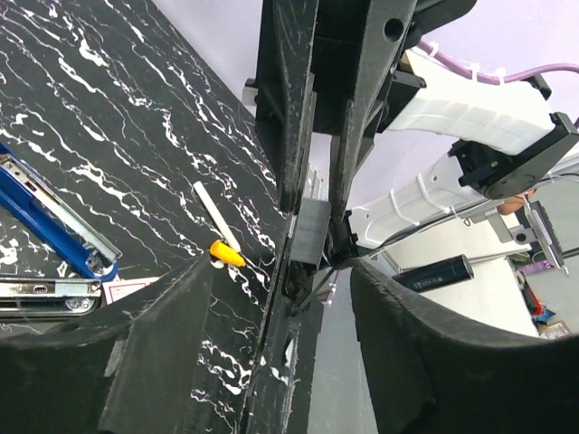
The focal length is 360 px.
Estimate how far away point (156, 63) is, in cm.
58.0
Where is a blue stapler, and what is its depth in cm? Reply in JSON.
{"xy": [24, 194], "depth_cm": 32.1}
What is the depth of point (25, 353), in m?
0.045
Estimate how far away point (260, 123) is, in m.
0.189
